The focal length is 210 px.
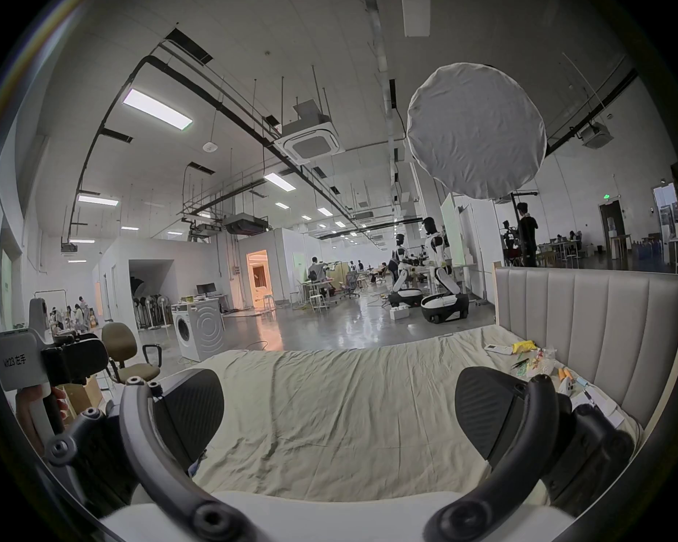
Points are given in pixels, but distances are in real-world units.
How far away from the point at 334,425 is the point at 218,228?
865.8 cm

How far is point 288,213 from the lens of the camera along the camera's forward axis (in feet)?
27.538

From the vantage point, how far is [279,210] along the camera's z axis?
27.374 ft

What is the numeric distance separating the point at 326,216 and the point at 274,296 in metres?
3.765

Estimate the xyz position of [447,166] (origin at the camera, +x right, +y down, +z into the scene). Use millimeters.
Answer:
(663, -643, 1052)

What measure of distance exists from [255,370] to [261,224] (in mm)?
7468

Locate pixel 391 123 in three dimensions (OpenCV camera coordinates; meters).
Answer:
(1.270, -3.565, 4.049)

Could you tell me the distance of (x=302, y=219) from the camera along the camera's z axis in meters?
8.382

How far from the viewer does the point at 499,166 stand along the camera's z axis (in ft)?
2.719

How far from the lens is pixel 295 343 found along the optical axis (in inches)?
122.29

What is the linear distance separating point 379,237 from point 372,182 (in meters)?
2.438

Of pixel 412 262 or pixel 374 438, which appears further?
pixel 412 262

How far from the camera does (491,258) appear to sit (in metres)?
2.526

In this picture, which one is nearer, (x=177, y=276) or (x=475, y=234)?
(x=475, y=234)

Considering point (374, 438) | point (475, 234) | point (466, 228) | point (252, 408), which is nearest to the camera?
point (374, 438)

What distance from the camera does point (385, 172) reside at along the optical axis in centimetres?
753.3

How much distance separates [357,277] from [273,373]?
629.6 centimetres

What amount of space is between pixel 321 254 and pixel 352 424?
25.421ft

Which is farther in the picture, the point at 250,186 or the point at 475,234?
the point at 250,186

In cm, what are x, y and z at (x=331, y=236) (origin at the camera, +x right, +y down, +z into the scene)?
(-29.7, -135.3, 795.5)

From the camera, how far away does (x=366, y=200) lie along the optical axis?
326.09 inches

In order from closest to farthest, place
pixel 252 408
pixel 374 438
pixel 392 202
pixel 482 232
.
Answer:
pixel 374 438
pixel 252 408
pixel 482 232
pixel 392 202

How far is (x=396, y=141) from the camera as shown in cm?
580.1
